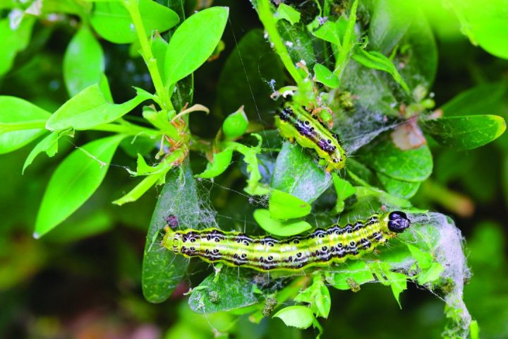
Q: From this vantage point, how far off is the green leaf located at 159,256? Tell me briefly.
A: Close to 0.111 m.
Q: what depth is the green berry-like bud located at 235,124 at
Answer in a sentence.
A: That's 0.105 m.
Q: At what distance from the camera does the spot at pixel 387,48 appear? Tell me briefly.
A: Maybe 0.112 m.
